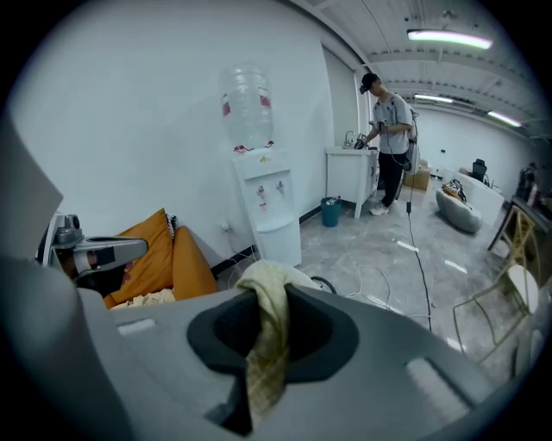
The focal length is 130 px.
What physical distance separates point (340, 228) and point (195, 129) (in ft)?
4.92

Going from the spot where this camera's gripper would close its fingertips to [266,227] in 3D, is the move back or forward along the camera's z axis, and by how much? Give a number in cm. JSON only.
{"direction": "forward", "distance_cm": 60.6}

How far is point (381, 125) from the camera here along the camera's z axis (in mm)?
891

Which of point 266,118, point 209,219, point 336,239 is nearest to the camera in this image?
point 266,118

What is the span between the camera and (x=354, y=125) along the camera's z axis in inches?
76.68

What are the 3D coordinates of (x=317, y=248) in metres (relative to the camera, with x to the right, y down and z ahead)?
(0.361, 0.261, 1.121)

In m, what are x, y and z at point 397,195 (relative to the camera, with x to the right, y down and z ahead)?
(1.958, -0.400, 1.665)

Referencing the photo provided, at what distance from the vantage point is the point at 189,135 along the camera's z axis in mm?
593

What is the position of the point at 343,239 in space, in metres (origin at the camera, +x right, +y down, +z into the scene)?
(0.635, 0.197, 1.162)

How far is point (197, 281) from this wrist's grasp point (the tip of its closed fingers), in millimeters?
400

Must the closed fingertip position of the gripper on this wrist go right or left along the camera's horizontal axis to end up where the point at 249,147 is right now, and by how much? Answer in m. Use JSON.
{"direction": "left", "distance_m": 0.132}

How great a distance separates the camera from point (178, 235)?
608 mm

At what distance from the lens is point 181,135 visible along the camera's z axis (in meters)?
0.57

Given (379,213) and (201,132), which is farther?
(379,213)

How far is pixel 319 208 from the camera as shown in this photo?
1.65 m

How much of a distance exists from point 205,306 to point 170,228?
747 millimetres

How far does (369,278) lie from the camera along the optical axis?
771 mm

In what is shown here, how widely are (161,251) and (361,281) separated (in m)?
1.20

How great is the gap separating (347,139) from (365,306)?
2.09 m

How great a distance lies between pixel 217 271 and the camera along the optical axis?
100.7cm

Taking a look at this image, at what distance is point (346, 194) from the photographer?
1.43m

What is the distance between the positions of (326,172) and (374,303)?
4.654 feet

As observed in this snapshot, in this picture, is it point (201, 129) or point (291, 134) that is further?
point (291, 134)

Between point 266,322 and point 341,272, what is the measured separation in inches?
38.08

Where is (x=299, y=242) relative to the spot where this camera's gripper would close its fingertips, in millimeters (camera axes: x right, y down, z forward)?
(159, 105, 768)

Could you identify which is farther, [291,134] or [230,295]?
[291,134]

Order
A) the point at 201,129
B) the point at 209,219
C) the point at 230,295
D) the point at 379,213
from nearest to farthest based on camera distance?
the point at 230,295 → the point at 201,129 → the point at 209,219 → the point at 379,213
